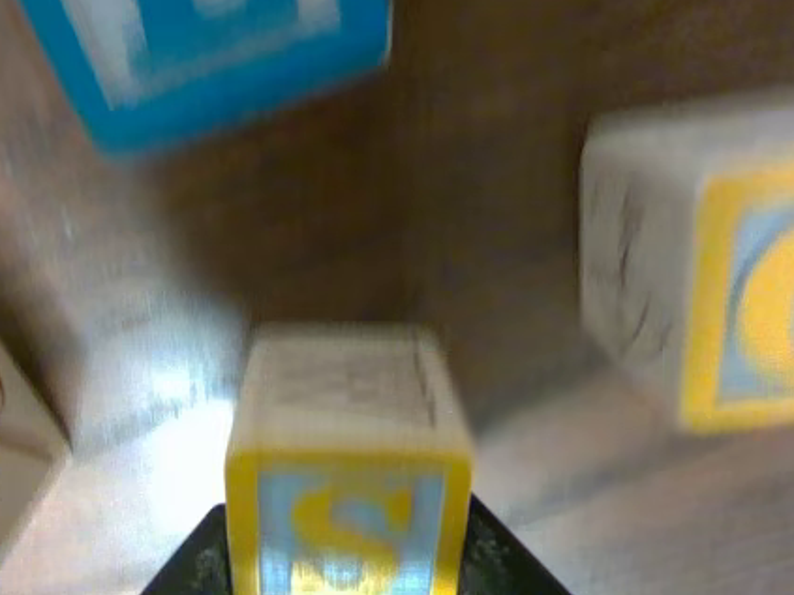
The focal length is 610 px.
1. In this wrist-cam shot, is the yellow cube at [759, 199] on the left or the right side of the fingers?
right
2. How far must the end effector travel sideways and vertically to aim directly at the small wooden cube at [346, 468]? Report lengths in metres. Just the number. Positive means right and up.
[0.003, 0.025]
3. I'm the arm. In my wrist camera, how far is the yellow cube at [759, 199] above or below where I'm pointing? Report lengths in metres. Just the number. Use signs: + is up.
0.058
